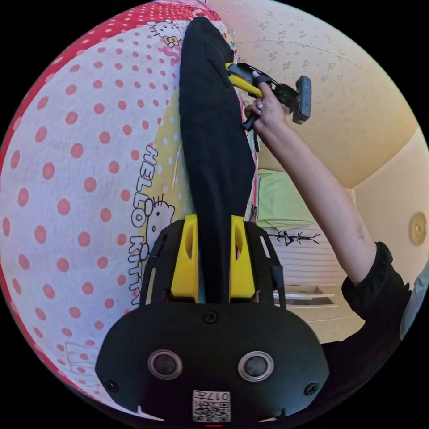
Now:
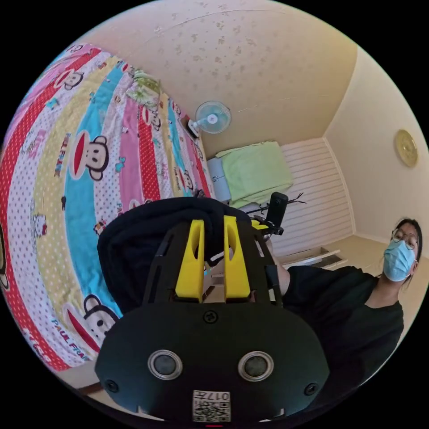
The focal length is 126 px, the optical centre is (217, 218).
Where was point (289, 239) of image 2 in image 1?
[292, 270]
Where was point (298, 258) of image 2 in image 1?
[292, 290]
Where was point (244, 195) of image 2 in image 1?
[269, 218]
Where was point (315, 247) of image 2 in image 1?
[311, 285]
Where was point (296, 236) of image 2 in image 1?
[299, 269]
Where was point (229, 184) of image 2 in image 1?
[260, 202]
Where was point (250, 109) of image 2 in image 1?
[308, 144]
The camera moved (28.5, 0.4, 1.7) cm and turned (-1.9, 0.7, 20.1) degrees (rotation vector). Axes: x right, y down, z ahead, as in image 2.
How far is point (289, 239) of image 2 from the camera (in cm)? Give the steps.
In image 1: (292, 270)
Lens distortion: too large to triangulate
Estimated depth ≈ 174.0 cm
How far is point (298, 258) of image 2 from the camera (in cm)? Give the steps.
In image 1: (292, 290)
Lens distortion: too large to triangulate
Estimated depth ≈ 170.4 cm
